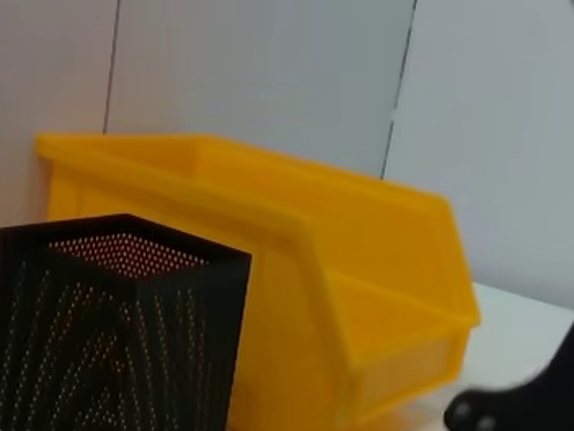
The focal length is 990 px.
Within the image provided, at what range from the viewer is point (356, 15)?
32.32 inches

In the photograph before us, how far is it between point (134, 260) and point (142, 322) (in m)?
0.09

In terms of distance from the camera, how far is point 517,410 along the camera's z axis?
11.81 inches

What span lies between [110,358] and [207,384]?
0.06 meters

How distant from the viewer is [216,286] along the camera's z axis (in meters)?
0.39

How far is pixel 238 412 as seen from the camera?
490 mm

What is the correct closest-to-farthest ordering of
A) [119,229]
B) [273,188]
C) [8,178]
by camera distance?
1. [119,229]
2. [8,178]
3. [273,188]

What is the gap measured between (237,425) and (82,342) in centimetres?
15.0

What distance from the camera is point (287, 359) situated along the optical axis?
0.46m

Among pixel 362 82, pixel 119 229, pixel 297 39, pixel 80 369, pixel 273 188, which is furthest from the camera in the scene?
pixel 362 82

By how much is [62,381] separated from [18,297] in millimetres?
37

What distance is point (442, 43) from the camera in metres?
0.90

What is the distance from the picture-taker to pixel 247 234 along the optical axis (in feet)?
1.53

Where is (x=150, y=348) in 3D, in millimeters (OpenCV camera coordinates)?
(-50, 49, 364)

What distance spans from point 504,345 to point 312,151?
22.4cm

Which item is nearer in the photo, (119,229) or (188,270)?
(188,270)

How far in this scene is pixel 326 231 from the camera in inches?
23.22

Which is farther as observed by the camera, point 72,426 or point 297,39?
point 297,39

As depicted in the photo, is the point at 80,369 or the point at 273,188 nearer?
the point at 80,369

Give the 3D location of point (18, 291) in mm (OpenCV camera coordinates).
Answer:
(-102, 29, 380)

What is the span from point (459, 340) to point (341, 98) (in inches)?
13.53

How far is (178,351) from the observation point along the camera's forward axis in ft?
1.24

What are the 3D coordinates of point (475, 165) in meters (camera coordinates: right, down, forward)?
(0.171, -0.045, 0.903)
